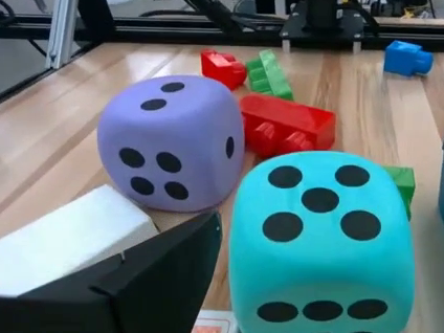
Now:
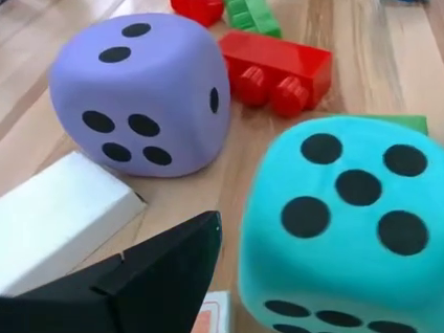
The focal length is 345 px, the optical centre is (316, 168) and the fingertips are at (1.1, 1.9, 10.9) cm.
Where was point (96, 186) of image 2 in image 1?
[120, 214]
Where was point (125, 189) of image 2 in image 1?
[144, 217]
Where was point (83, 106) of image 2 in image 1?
[121, 143]
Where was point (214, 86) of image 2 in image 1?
[230, 135]
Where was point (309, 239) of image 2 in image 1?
[287, 242]
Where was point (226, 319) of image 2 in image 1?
out of view
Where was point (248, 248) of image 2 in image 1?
[236, 262]
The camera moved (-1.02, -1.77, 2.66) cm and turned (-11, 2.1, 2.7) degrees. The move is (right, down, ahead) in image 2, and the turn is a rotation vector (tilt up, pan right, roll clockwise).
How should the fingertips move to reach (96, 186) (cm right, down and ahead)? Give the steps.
Same point in image 1: (120, 214)
Lens distortion: small
With the camera's turn undone = (120, 214) rotated by (11, -2.1, -2.7) degrees = (106, 157)
Parallax in y = 157 − 186 = -29 px
Pixels from centre = 157 − 168 = -11 px
Depth = (focal length × move down − pixels from centre × move ahead) ÷ parallax = (345 × (-1.77) − (-11) × 2.66) ÷ (-29) = (-610.65 − (-29.26)) ÷ (-29) = -581.39 ÷ (-29) = 20.0 cm
Right of the camera = (x − centre x) × depth ÷ focal length = (96 − 316) × 20.0 ÷ 345 = -12.8 cm
Down from the camera = (y − centre y) × depth ÷ focal length = (186 − 168) × 20.0 ÷ 345 = 1.0 cm
Offset = (right, down, depth) − fingertips = (-12.8, 1.0, 20.0) − (1.1, 1.9, 10.9) = (-13.9, -0.9, 9.1) cm
Would the fingertips close on that exact spot? no
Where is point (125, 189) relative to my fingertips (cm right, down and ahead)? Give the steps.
Same point in image 1: (144, 217)
Lens distortion: small
With the camera's turn undone = (144, 217) rotated by (11, -2.1, -2.7) degrees = (131, 159)
Parallax in y = 159 − 189 = -30 px
Pixels from centre = 159 − 168 = -9 px
Depth = (focal length × move down − pixels from centre × move ahead) ÷ parallax = (345 × (-1.77) − (-9) × 2.66) ÷ (-30) = (-610.65 − (-23.94)) ÷ (-30) = -586.71 ÷ (-30) = 19.6 cm
Right of the camera = (x − centre x) × depth ÷ focal length = (125 − 316) × 19.6 ÷ 345 = -10.9 cm
Down from the camera = (y − centre y) × depth ÷ focal length = (189 − 168) × 19.6 ÷ 345 = 1.2 cm
Offset = (right, down, depth) − fingertips = (-10.9, 1.2, 19.6) − (1.1, 1.9, 10.9) = (-12.0, -0.7, 8.7) cm
Would the fingertips close on that exact spot? no
